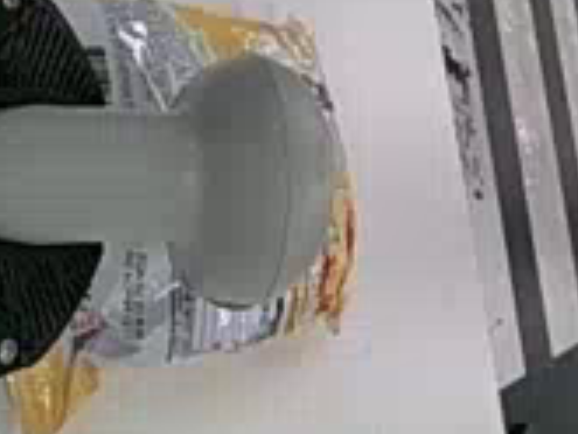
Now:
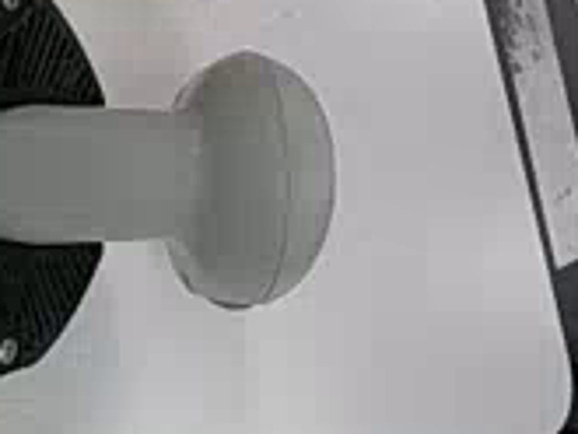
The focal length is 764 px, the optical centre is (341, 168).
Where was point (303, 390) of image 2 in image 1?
out of view
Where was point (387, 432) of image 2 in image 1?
out of view
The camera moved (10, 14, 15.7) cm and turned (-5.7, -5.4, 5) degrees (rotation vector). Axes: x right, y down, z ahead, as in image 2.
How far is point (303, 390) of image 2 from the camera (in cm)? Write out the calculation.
Same point in image 1: out of view, so can't triangulate
Depth by eye ≈ 32.1 cm
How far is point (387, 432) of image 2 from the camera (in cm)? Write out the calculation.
Same point in image 1: out of view, so can't triangulate
Depth by eye ≈ 35.9 cm
